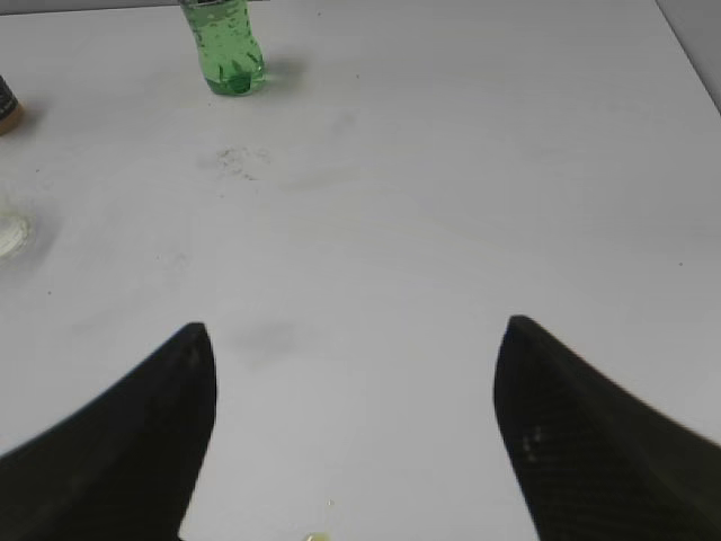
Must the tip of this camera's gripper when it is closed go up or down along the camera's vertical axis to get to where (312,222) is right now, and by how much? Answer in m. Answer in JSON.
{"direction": "up", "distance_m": 0.047}

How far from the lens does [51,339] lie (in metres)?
0.388

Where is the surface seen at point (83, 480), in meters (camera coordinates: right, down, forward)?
(-0.032, 0.027, 0.064)

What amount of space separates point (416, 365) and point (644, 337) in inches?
5.89

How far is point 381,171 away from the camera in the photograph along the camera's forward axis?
18.34 inches

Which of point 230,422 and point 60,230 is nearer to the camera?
point 230,422

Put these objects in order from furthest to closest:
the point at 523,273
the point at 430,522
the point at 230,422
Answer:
the point at 523,273 → the point at 230,422 → the point at 430,522

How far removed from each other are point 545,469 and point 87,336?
366 millimetres

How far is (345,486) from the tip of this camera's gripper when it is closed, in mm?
225

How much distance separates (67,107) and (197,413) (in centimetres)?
53.4

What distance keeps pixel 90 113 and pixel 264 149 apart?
0.603 feet

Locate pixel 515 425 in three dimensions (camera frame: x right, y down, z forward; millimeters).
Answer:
(31, 35, 111)

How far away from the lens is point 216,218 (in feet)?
1.463

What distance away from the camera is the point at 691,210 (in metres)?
0.422

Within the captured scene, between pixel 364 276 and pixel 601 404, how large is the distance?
1.049 ft

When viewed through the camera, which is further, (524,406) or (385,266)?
(385,266)

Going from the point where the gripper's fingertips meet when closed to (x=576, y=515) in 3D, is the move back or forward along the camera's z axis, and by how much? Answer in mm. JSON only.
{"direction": "back", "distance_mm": 33}

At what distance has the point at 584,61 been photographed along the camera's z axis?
1.762ft

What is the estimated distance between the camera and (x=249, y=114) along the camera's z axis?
20.53 inches

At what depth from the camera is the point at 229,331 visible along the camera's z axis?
38.3cm

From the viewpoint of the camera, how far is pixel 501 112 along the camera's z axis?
0.502 metres

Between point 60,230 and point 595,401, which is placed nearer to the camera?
point 595,401

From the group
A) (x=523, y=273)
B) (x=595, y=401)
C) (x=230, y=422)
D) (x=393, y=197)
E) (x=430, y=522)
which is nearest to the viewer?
(x=595, y=401)

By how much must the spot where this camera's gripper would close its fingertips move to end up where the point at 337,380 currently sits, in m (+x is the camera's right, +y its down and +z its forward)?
(-0.015, 0.059, 0.235)

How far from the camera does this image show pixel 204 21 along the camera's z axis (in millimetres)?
479

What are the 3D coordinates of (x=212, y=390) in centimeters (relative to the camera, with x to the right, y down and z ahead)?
(-3.2, 3.0, 11.7)

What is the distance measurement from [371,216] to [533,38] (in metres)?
0.281
